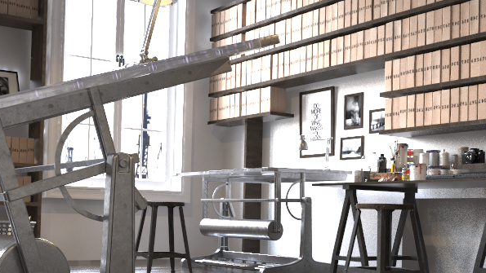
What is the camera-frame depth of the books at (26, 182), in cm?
622.7
